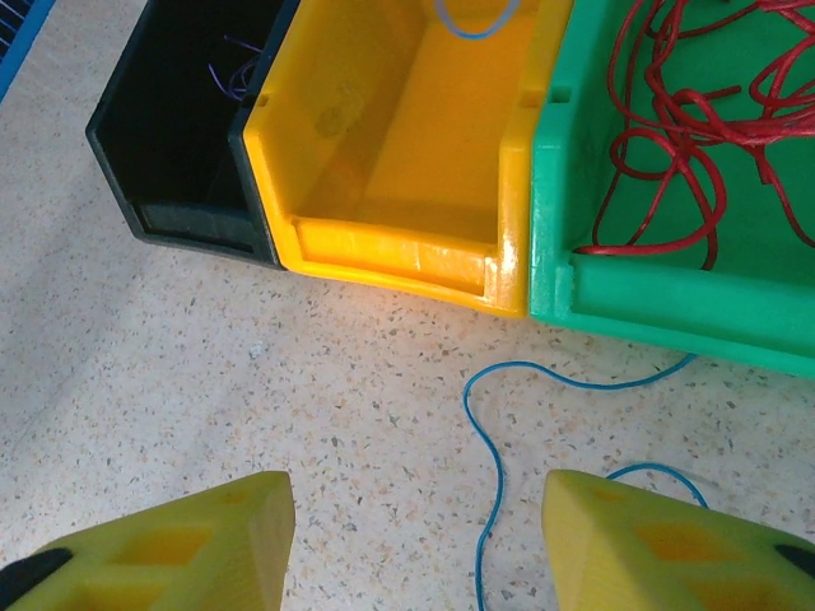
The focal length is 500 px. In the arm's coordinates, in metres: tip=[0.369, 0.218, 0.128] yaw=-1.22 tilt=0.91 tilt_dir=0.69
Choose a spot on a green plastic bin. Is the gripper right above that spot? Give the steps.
Green plastic bin: at (662, 299)
Where the gripper would land: (533, 501)
Offset right in the image ~ 0.054 m
Offset up in the image ~ 0.058 m
Image right, in the arm's axes = (cos(yaw), sin(yaw)) = (cos(-1.22), sin(-1.22)) = (0.344, -0.939)
Image up, in the arm's axes = (-sin(yaw), cos(yaw)) = (0.939, 0.344)
Move = offset right * image right + offset up * image up = 0.054 * (0.344, -0.939) + 0.058 * (0.939, 0.344) = (0.073, -0.031) m
Target = tip + move = (0.369, 0.218) + (0.073, -0.031) = (0.442, 0.187) m
Distance to move = sqrt(0.073**2 + (-0.031)**2) = 0.079 m
Lined up (within 0.02 m)? 0.079 >= 0.02, so no
